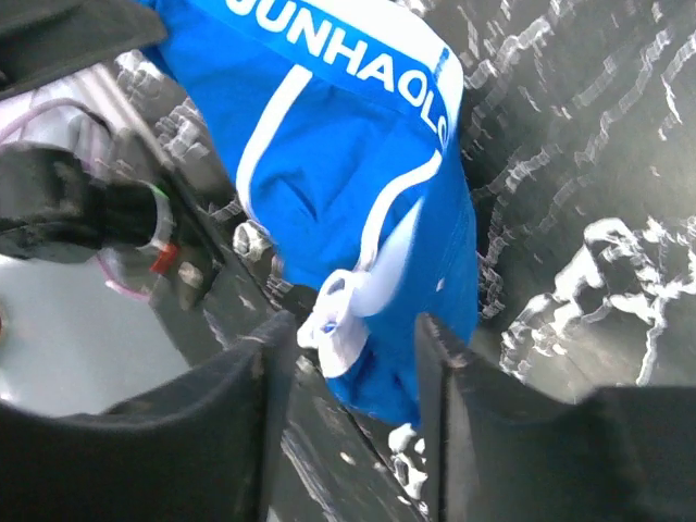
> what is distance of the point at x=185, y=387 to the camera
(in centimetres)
8.8 cm
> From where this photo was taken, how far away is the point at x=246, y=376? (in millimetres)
99 mm
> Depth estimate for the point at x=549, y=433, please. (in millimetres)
43 mm
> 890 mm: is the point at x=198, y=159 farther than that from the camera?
No
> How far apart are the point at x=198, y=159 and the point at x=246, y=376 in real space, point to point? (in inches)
14.8 in
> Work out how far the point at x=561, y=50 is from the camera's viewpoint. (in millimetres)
244 mm
